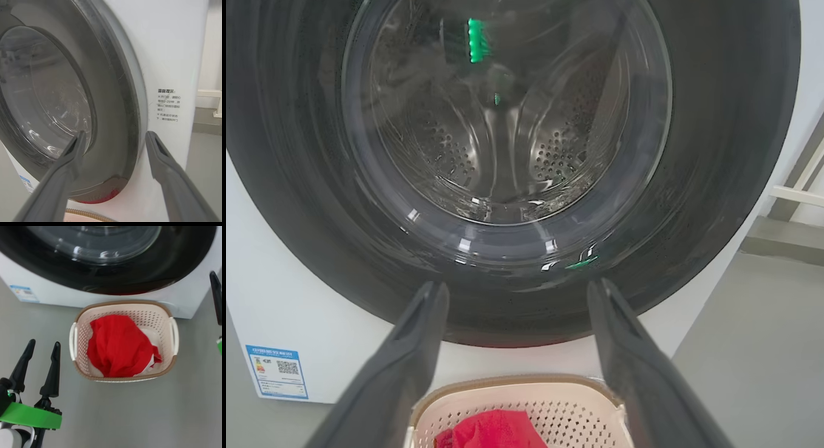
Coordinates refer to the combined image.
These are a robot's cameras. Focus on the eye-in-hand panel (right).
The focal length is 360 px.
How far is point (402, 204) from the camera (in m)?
0.38
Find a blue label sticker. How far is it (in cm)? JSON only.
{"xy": [277, 372], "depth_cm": 48.5}
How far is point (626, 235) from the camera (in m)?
0.38
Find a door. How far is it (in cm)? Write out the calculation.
Location: (710, 159)
Opposite edges: (232, 160), (777, 160)
Span in pixels = 777 - 232 = 545 px
Actual span: about 47.5 cm
Depth = focal length * actual span / span in pixels = 360 * 47.5 / 545 = 31.4 cm
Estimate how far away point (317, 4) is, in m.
0.26
